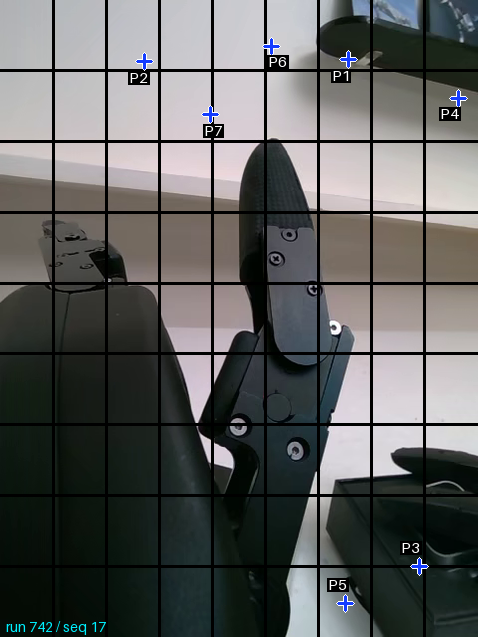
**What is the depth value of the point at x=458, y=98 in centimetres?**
72.3cm

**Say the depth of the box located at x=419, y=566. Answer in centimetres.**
15.9cm

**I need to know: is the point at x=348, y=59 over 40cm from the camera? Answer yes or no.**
Yes

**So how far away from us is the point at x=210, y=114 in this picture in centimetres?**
57.4cm

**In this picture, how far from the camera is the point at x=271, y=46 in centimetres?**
60.0cm

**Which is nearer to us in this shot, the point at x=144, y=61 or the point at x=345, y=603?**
The point at x=345, y=603

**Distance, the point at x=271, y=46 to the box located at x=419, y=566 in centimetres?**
68.6cm

